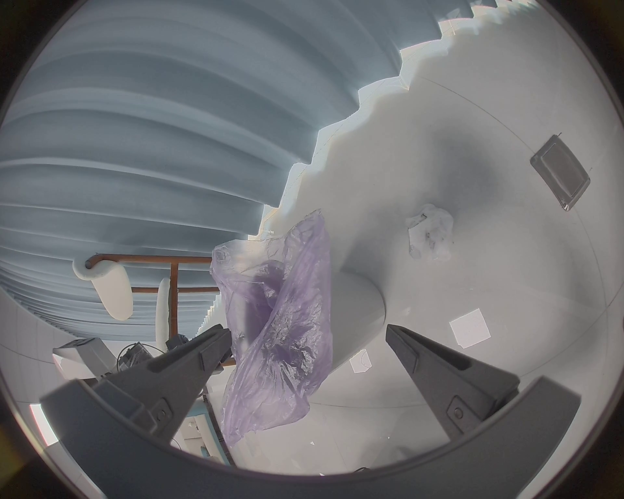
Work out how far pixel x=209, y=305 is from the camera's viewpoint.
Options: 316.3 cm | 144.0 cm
144.0 cm

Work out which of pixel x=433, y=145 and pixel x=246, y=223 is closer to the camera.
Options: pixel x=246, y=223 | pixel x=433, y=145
pixel x=433, y=145

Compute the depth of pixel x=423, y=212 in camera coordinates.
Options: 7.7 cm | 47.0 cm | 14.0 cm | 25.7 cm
25.7 cm

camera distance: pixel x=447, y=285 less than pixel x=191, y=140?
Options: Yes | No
Yes

